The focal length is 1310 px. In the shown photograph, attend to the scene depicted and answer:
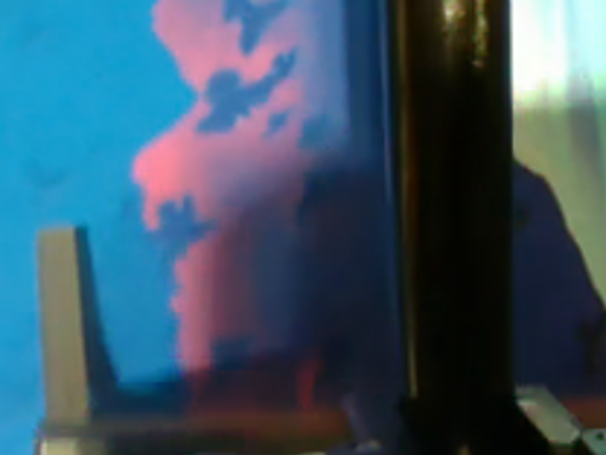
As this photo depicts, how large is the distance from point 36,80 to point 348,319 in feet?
0.325

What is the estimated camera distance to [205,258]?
12.99 inches

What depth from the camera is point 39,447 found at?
0.805 ft

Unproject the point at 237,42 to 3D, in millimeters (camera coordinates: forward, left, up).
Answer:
(336, 17, 48)

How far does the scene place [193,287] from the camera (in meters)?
0.329

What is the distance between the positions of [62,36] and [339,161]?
7.8 cm

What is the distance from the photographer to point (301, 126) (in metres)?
0.338

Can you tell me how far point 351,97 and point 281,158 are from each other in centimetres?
2.5

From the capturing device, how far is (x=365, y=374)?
337 millimetres

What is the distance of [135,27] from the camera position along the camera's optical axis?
0.330m

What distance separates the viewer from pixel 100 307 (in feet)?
1.060

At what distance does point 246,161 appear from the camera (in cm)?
33.4

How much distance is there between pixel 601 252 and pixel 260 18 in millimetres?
109

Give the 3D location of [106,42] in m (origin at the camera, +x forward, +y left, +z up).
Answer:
(0.328, 0.050, 0.047)

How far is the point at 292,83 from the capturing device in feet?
1.110

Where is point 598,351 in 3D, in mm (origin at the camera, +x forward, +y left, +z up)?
(352, -77, -32)

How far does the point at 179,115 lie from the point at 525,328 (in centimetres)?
10.5
